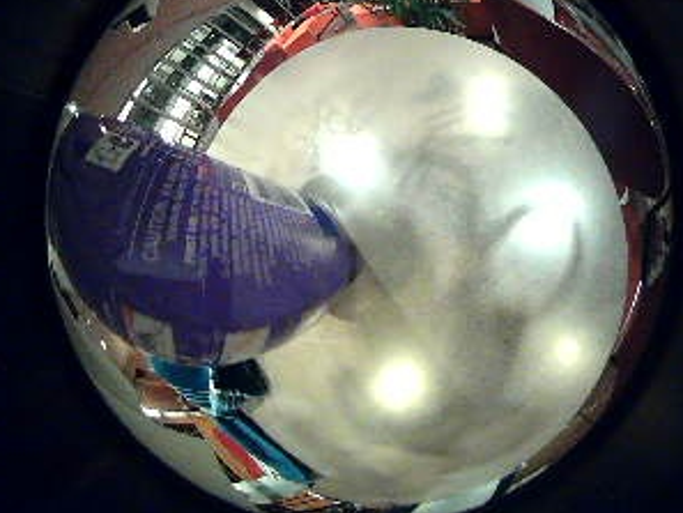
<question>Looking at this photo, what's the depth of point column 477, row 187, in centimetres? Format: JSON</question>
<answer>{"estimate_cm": 6.1}</answer>
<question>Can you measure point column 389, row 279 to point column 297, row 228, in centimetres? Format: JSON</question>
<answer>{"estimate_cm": 5.0}</answer>
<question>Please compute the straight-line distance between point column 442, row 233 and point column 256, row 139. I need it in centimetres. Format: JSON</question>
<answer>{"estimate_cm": 25.7}</answer>
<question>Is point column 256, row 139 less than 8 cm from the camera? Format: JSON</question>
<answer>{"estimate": false}</answer>
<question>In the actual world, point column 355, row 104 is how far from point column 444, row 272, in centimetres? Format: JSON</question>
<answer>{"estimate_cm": 13.4}</answer>
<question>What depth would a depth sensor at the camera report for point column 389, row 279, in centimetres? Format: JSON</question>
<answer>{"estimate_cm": 8.5}</answer>
